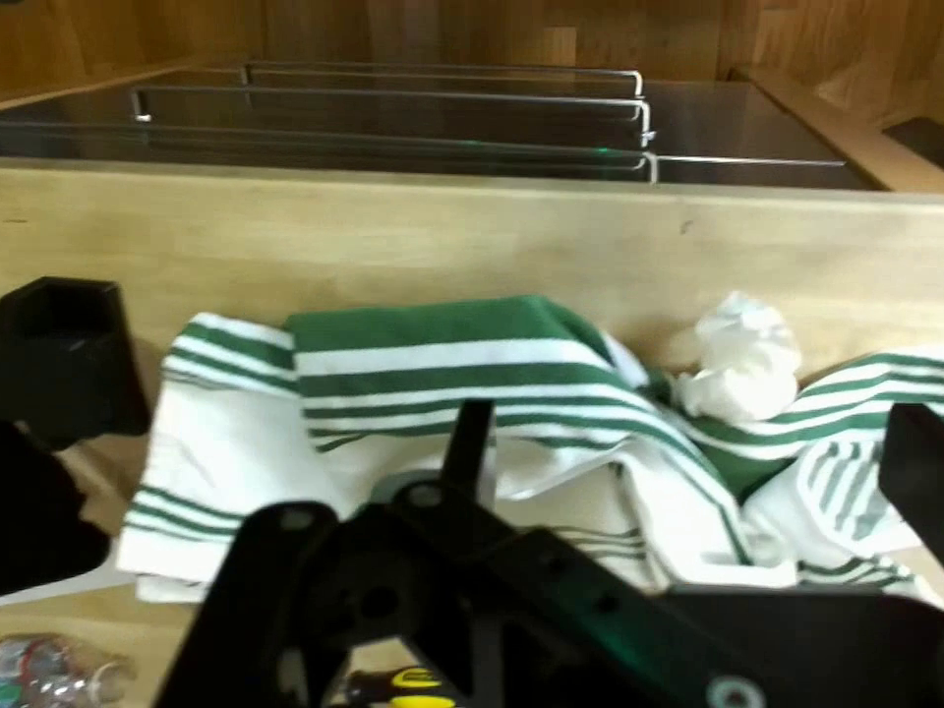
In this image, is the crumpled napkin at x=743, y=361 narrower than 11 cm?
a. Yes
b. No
a

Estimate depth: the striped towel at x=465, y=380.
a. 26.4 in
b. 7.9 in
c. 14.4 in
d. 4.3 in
c

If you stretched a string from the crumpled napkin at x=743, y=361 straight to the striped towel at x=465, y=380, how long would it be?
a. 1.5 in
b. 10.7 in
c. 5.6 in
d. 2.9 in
c

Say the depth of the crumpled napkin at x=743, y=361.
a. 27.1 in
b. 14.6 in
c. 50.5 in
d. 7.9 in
b

